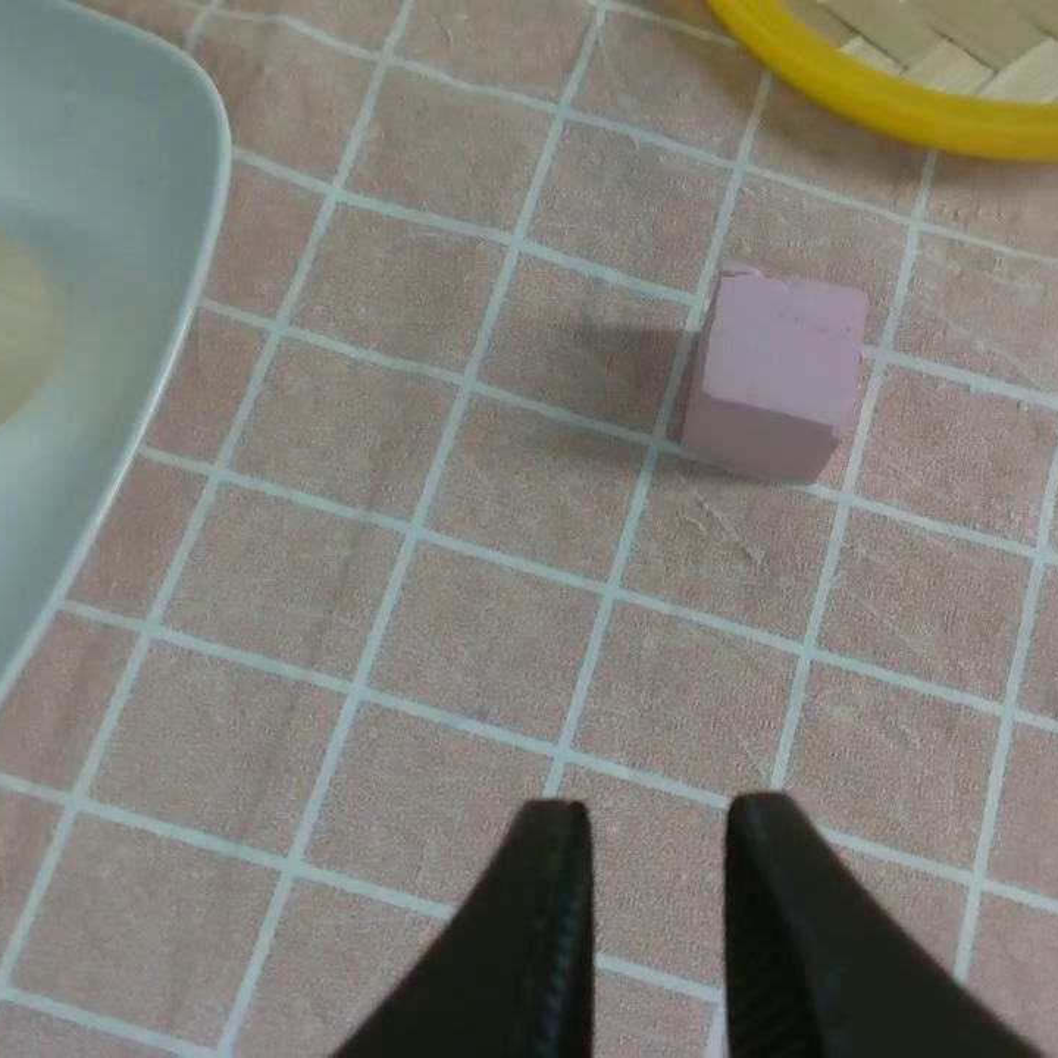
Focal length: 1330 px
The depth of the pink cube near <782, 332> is 29.5 cm.
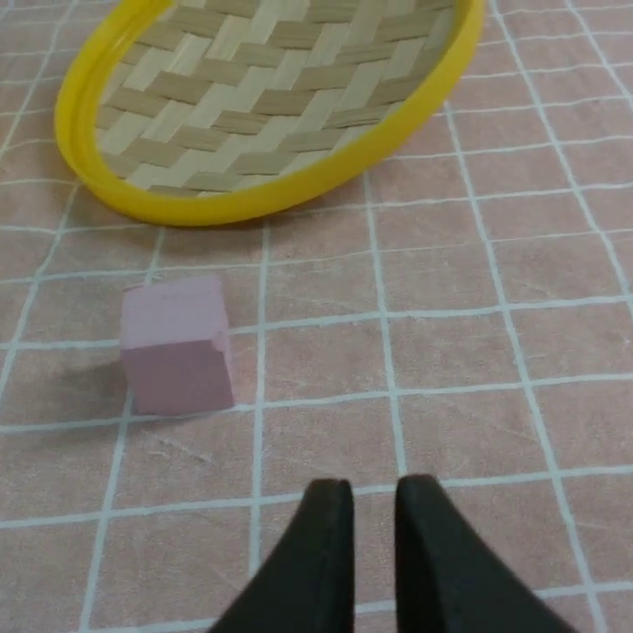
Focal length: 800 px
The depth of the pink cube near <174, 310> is 27.1 cm.
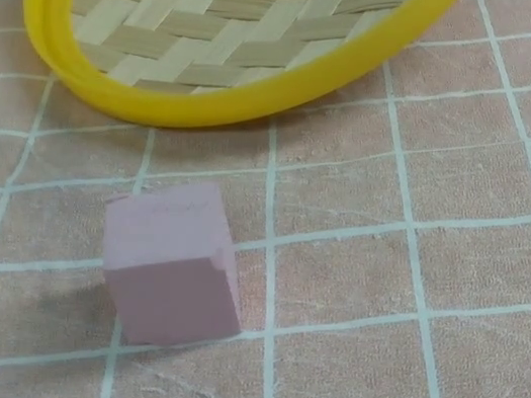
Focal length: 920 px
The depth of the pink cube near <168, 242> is 26.5 cm.
